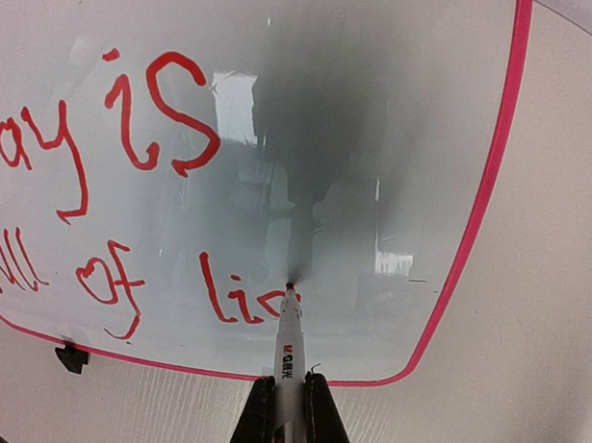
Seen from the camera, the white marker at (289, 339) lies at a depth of 11 cm.
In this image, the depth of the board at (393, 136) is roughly 11 cm.
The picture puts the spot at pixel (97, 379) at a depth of 23 cm.
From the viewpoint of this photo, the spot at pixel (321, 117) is 11 cm away.
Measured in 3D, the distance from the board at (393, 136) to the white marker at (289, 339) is 8 cm.
